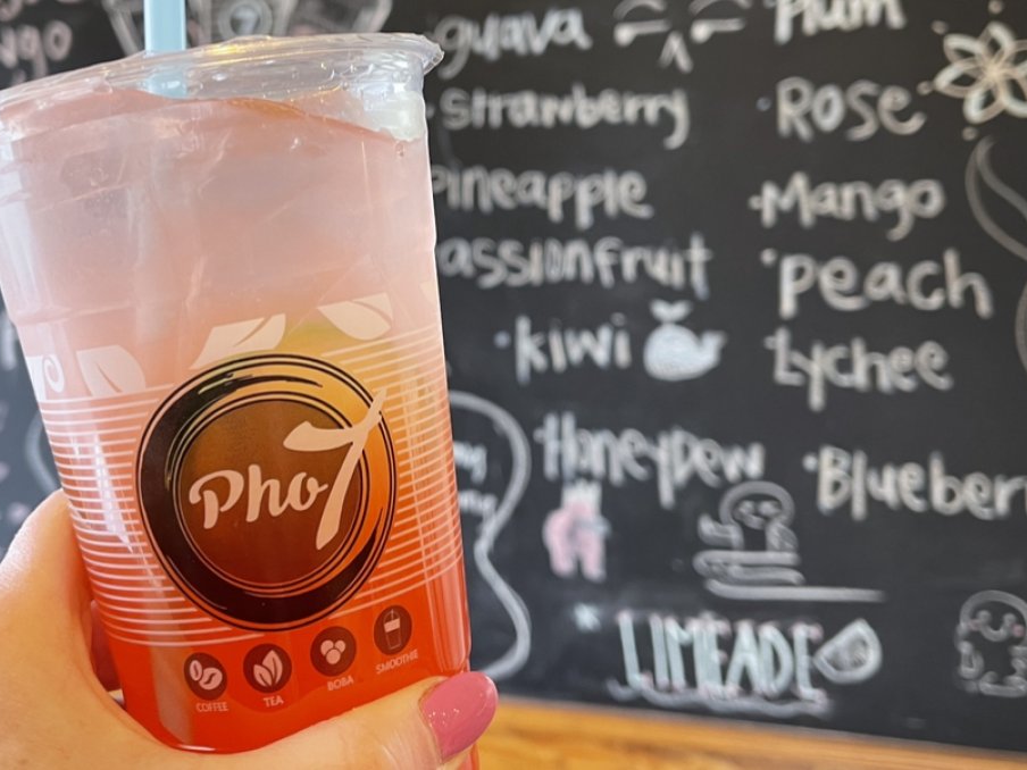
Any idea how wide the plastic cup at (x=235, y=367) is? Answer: Something like 7.8 centimeters.
